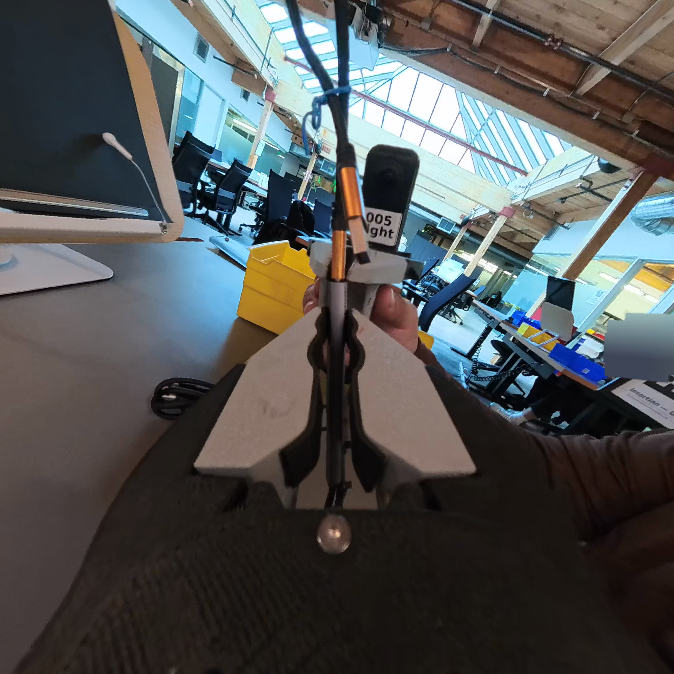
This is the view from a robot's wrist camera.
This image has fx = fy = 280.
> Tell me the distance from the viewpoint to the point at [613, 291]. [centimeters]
438.7 centimeters
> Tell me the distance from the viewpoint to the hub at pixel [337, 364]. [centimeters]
13.0 centimeters
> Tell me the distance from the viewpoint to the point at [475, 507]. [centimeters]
5.7 centimeters
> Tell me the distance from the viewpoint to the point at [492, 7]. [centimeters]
261.5 centimeters
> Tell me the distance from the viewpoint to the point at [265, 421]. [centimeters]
7.5 centimeters
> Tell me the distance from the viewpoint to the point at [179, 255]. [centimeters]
53.4 centimeters
